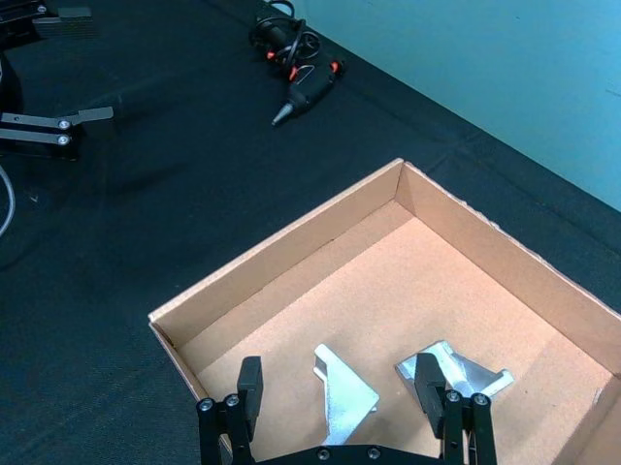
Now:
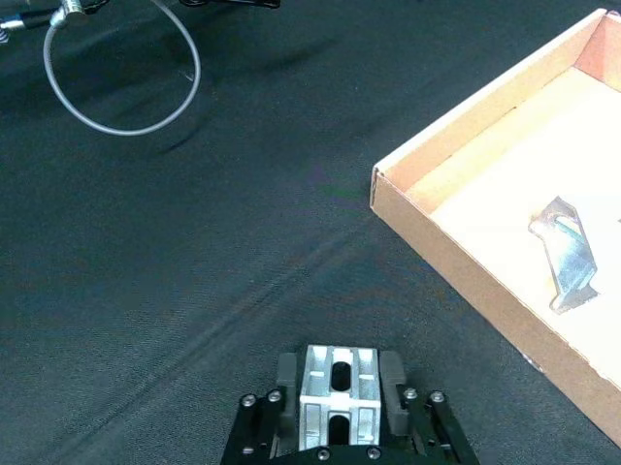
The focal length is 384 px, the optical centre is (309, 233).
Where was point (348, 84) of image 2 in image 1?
[186, 210]
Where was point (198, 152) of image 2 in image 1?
[19, 279]
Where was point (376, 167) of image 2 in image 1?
[150, 316]
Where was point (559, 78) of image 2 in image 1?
[379, 211]
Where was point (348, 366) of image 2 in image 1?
out of view
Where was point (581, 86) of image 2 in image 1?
[397, 219]
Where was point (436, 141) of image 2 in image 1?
[224, 285]
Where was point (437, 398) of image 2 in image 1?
on the gripper
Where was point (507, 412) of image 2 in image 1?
out of view
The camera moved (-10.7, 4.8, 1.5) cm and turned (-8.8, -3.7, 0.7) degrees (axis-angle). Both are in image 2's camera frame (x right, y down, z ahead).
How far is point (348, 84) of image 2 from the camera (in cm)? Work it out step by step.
In image 1: (186, 210)
Lens distortion: small
Without the rotation = (186, 210) rotated by (8.8, 3.7, -0.7) degrees = (210, 152)
Disparity in x = 210 - 348 = -138 px
Pixels from centre = 210 - 309 = -99 px
Depth = (focal length * move right - pixels from centre * move ahead) / disparity = (384 * (-10.7) - (-99) * 1.5) / (-138) = (-4108.8 - (-148.5)) / (-138) = -3960.3 / (-138) = 28.7 cm
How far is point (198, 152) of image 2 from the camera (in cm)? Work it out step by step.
In image 1: (19, 279)
Lens distortion: small
Without the rotation = (19, 279) rotated by (8.8, 3.7, -0.7) degrees = (58, 222)
Disparity in x = 58 - 198 = -140 px
Pixels from centre = 58 - 309 = -251 px
Depth = (focal length * move right - pixels from centre * move ahead) / disparity = (384 * (-10.7) - (-251) * 1.5) / (-140) = (-4108.8 - (-376.5)) / (-140) = -3732.3 / (-140) = 26.7 cm
